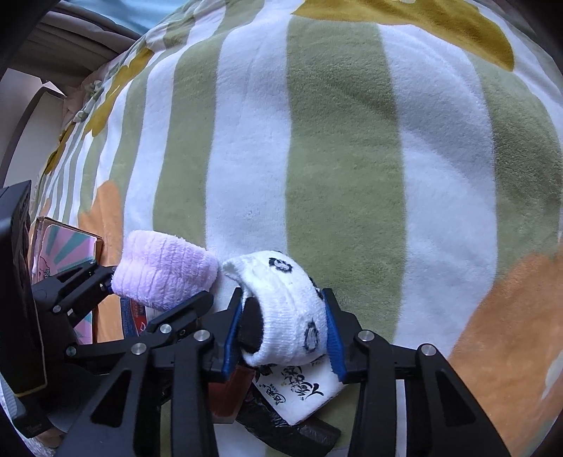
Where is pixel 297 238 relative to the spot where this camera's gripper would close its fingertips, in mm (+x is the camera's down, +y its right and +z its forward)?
(-37, 9, 4)

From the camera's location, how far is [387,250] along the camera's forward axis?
11.3 cm

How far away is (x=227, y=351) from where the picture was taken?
0.234 feet

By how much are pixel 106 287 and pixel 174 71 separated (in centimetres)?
24.4

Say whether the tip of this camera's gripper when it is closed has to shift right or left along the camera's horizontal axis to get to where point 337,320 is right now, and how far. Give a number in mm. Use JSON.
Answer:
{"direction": "right", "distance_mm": 24}

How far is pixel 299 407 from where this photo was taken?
3.95 inches

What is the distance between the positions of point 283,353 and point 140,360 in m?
0.060

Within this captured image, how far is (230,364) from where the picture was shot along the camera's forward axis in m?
0.069

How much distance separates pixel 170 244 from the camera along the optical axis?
0.133 metres

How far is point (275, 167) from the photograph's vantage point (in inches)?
5.51

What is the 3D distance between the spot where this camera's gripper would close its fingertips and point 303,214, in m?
0.053

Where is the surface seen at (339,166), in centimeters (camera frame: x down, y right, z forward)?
(-4.4, 3.5, 12.3)

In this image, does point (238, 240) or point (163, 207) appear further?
point (163, 207)

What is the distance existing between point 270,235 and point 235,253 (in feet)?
0.102

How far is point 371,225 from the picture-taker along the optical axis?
4.57 inches

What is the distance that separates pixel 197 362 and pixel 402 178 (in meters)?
0.135

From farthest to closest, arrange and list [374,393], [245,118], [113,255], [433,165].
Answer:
[113,255], [245,118], [433,165], [374,393]

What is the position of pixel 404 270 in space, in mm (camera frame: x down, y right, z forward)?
(18, 71, 109)

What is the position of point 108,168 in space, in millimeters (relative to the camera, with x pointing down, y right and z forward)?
(-112, -273, 243)

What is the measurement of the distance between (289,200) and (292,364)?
9.6 cm

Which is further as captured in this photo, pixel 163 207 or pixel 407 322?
pixel 163 207

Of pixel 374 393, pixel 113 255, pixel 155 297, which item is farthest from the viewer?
pixel 113 255

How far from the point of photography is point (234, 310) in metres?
0.095

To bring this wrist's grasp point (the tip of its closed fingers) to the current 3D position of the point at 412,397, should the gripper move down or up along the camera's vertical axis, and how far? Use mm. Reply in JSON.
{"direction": "down", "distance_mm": 23}

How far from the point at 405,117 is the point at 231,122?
0.430 feet

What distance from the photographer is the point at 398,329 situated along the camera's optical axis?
0.109 metres

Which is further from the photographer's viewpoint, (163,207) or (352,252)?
(163,207)
